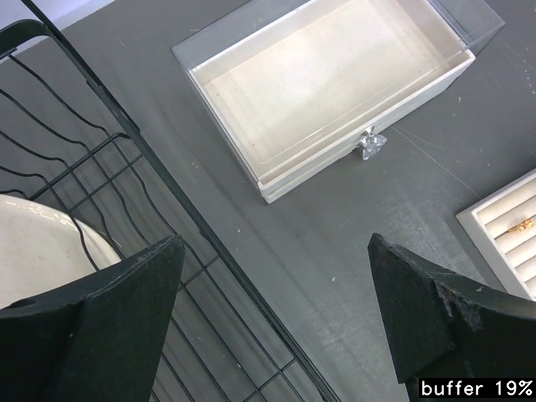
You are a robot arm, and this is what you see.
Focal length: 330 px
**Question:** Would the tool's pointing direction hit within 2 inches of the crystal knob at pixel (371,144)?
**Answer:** No.

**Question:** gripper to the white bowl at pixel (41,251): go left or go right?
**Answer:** Left.

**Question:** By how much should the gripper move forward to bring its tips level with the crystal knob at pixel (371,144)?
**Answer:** 5.8 inches.

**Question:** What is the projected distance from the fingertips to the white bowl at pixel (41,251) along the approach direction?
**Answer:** 2.8 inches.

